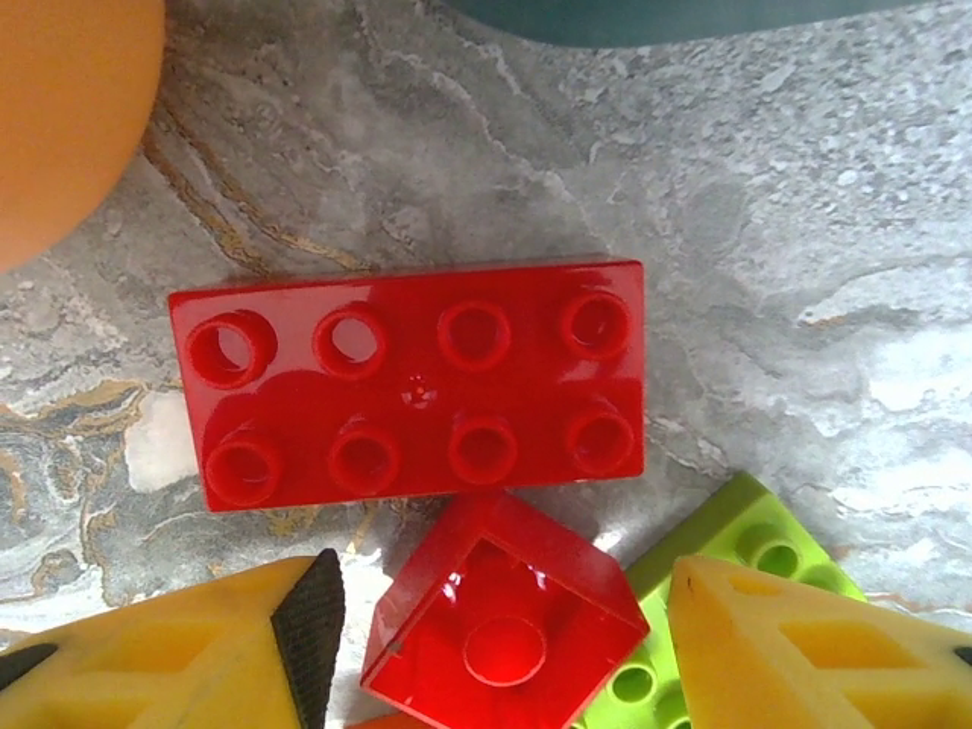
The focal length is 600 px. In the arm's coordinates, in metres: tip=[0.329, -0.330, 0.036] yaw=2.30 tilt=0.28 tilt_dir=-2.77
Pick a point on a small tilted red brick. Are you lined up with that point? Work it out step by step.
Small tilted red brick: pixel (509, 615)
Where the gripper would land: (501, 589)
Offset right in the image ≈ 0.001 m
Offset up in the image ≈ -0.001 m
Image right, in the arm's axes = (cos(yaw), sin(yaw)) = (cos(2.30), sin(2.30)) = (-0.666, 0.746)
Image up, in the arm's axes = (-sin(yaw), cos(yaw)) = (-0.746, -0.666)
Move = offset right · image right + offset up · image up = 0.001 · (-0.666, 0.746) + (-0.001) · (-0.746, -0.666) = (0.000, 0.001) m
Target = tip + move = (0.329, -0.330) + (0.000, 0.001) = (0.329, -0.329) m
Distance to move = √(0.000² + 0.001²) = 0.001 m
Lined up (within 0.02 m)? 0.001 < 0.02, so yes
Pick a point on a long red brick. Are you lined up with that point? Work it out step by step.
Long red brick: pixel (410, 380)
Where the gripper would land: (501, 589)
Offset right in the image ≈ -0.012 m
Offset up in the image ≈ 0.035 m
Image right, in the arm's axes = (cos(yaw), sin(yaw)) = (cos(2.30), sin(2.30)) = (-0.666, 0.746)
Image up, in the arm's axes = (-sin(yaw), cos(yaw)) = (-0.746, -0.666)
Move = offset right · image right + offset up · image up = -0.012 · (-0.666, 0.746) + 0.035 · (-0.746, -0.666) = (-0.018, -0.032) m
Target = tip + move = (0.329, -0.330) + (-0.018, -0.032) = (0.311, -0.362) m
Distance to move = √((-0.018)² + (-0.032)²) = 0.037 m
Lined up (within 0.02 m)? 0.037 ≥ 0.02, so no
